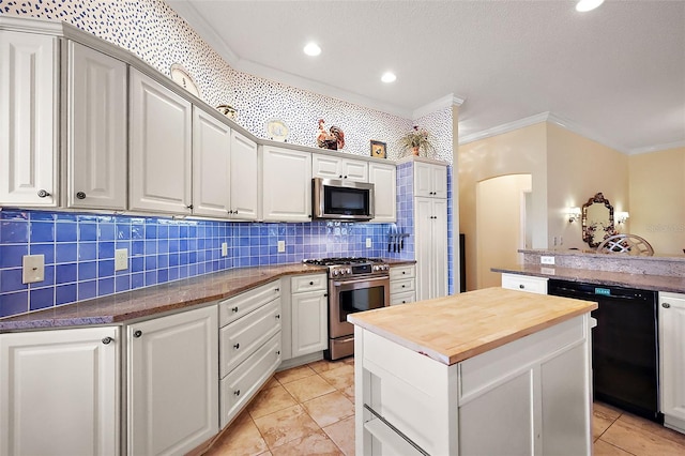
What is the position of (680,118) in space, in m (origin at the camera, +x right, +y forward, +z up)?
(5.40, 4.60, 1.75)

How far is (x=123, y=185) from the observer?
1.47m

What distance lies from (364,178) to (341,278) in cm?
131

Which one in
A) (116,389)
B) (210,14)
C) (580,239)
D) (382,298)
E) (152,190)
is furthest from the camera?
(580,239)

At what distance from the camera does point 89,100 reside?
134cm

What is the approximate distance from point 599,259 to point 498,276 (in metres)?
3.05

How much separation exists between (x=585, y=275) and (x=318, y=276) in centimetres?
226

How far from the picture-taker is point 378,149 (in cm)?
389

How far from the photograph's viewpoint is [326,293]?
9.36ft

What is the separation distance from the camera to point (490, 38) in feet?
8.55

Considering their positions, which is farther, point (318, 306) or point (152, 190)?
point (318, 306)

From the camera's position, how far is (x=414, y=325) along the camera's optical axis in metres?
1.14

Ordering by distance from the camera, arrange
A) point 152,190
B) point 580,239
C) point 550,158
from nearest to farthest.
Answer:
1. point 152,190
2. point 550,158
3. point 580,239

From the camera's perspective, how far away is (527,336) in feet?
3.80

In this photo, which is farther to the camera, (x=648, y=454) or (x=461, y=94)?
(x=461, y=94)

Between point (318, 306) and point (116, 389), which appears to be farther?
point (318, 306)

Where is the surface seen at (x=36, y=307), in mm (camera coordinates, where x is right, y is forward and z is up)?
(-1437, 1352, -375)

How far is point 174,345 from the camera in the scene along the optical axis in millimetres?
1470

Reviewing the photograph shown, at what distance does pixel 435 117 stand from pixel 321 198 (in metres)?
2.11

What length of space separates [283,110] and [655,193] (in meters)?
7.82

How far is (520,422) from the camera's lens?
112cm

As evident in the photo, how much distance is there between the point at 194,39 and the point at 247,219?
1.60 meters

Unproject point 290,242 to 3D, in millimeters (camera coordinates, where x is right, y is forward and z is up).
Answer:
(-596, 3301, -166)
